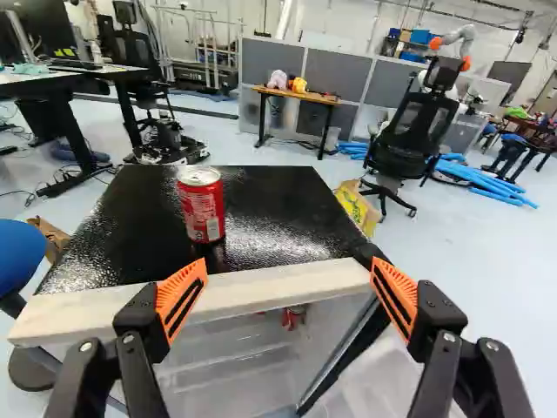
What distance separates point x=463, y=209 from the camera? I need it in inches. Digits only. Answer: 88.1
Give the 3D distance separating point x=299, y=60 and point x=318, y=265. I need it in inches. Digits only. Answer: 119.4
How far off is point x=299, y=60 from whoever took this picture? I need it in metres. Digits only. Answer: 2.568
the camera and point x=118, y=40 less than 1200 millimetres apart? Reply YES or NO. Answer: NO.
